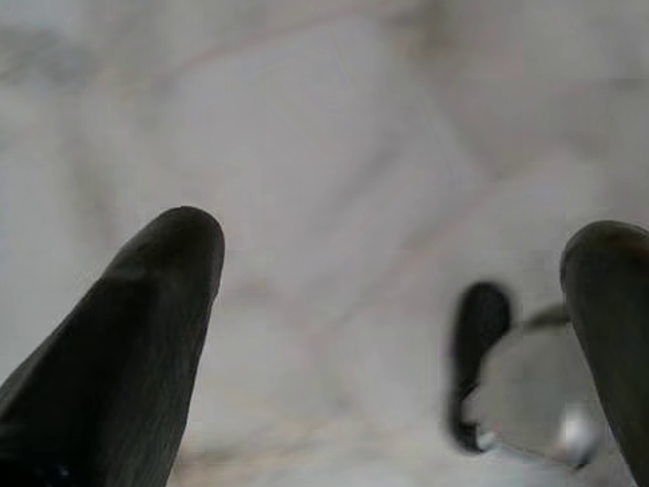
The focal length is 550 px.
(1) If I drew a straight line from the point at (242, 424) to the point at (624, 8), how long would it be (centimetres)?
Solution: The point at (624, 8) lies at a distance from the point at (242, 424) of about 78.5 cm.
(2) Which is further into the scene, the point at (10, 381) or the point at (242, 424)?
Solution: Of the point at (10, 381) and the point at (242, 424), the one sitting further away is the point at (242, 424).
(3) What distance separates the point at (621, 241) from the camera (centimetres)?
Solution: From where the picture was taken, the point at (621, 241) is about 8.7 cm away.
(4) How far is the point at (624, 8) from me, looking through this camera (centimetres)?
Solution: The distance between the lens and the point at (624, 8) is 76.5 cm.
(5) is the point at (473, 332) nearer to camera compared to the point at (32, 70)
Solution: Yes.
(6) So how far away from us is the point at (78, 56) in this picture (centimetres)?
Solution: The depth at the point at (78, 56) is 68.8 cm.
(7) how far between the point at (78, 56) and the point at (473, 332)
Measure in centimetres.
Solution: The point at (78, 56) and the point at (473, 332) sit about 58.8 cm from each other.
